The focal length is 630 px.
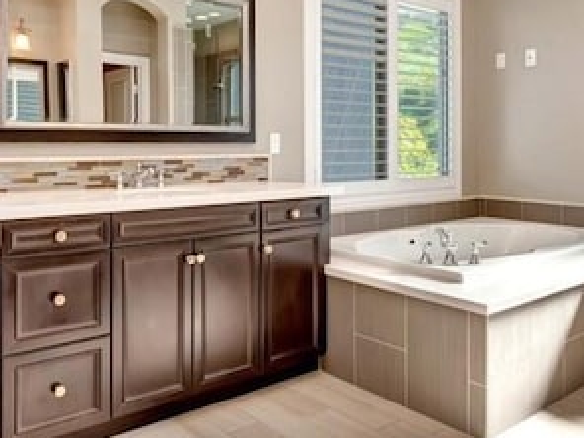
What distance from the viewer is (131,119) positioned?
9.03 ft

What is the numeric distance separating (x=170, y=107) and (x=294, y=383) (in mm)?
1382

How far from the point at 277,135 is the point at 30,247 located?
1579 millimetres

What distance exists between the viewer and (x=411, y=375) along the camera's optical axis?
260 cm

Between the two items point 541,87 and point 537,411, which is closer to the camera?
point 537,411

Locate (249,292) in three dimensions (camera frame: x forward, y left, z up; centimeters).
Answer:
(267, 18, -31)

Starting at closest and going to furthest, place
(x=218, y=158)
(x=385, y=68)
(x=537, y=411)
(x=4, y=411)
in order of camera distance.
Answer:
(x=4, y=411)
(x=537, y=411)
(x=218, y=158)
(x=385, y=68)

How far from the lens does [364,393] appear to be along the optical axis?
2769 millimetres

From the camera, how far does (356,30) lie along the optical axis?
3700 millimetres

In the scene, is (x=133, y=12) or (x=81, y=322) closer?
(x=81, y=322)

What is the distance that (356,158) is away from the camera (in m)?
3.76

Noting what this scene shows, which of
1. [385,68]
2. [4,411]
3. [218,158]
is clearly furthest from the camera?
[385,68]

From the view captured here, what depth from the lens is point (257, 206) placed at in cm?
266

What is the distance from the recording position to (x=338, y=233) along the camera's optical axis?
3628 millimetres

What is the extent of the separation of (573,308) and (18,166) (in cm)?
241

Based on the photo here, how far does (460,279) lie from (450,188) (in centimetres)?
190

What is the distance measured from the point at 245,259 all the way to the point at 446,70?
2.39 metres

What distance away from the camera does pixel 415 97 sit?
13.4ft

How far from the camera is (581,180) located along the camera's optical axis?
3.99m

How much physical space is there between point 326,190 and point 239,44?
870 millimetres

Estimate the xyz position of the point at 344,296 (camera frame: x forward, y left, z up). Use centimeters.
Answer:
(289, -24, -36)

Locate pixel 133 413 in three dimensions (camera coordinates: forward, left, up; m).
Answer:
(2.36, 0.60, -0.73)

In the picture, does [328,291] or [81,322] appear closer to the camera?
[81,322]
